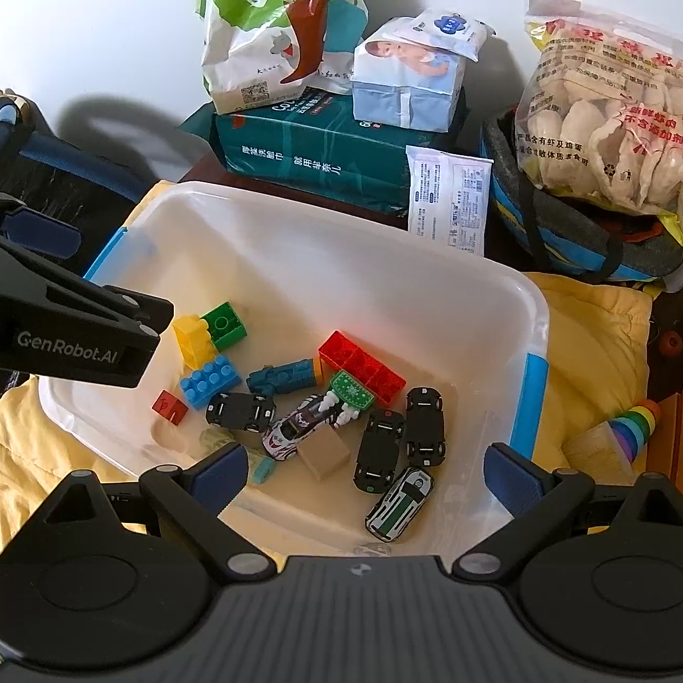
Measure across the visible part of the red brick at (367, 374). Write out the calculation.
Real size ≈ 7.4 cm
Opposite edges: (324, 342), (395, 395)
Size in pixels = √((395 - 324)² + (395 - 342)²) = 89 px
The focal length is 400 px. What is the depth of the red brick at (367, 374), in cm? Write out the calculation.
Distance from the camera = focal length × real size / size in pixels = 400 × 7.4 / 89 = 33.3 cm
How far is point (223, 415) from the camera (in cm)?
30.5
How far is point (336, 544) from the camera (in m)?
0.28
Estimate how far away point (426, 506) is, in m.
0.29
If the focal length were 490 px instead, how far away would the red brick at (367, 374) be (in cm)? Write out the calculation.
Distance from the camera = focal length × real size / size in pixels = 490 × 7.4 / 89 = 40.7 cm
